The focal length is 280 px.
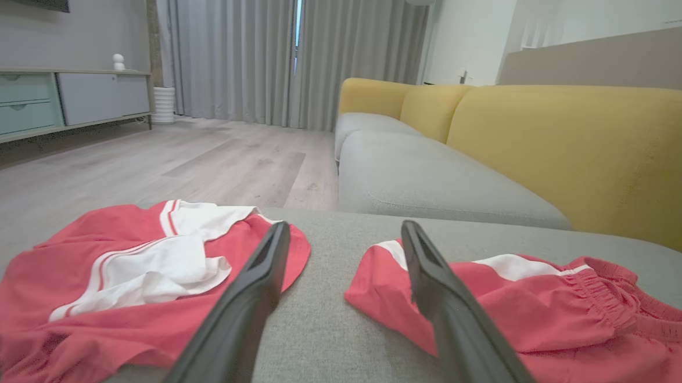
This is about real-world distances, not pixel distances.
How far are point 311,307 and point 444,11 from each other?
3.34 m

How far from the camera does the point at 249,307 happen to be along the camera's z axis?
69 mm

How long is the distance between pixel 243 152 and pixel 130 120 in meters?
1.44

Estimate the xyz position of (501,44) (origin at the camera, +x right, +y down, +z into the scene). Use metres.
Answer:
(0.991, -0.910, 1.770)

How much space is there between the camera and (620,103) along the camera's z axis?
68.9 cm

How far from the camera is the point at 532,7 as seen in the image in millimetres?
1640

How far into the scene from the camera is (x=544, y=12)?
1.65 metres

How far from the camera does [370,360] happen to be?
209 millimetres

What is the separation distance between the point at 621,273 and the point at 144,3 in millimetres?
3732

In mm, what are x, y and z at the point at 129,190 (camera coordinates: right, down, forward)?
(-1015, -7, 1351)

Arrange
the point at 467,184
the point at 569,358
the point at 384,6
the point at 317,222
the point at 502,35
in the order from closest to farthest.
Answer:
the point at 569,358 → the point at 317,222 → the point at 467,184 → the point at 502,35 → the point at 384,6

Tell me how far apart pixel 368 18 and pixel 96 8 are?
257.8 cm

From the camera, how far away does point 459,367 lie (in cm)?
6.0

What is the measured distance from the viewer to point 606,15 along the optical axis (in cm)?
132.8

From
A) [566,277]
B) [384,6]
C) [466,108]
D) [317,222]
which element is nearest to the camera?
[566,277]

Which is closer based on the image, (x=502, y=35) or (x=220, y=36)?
(x=502, y=35)

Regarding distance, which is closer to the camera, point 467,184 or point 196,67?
point 467,184

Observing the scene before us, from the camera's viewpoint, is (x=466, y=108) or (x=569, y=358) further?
(x=466, y=108)

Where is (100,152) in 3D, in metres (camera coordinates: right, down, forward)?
(-1.567, -0.253, 1.836)

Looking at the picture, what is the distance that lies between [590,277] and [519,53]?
5.885 feet

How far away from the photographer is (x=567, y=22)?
1.57m

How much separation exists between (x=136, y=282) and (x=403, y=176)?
2.190ft

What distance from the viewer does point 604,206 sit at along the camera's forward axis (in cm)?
67.4
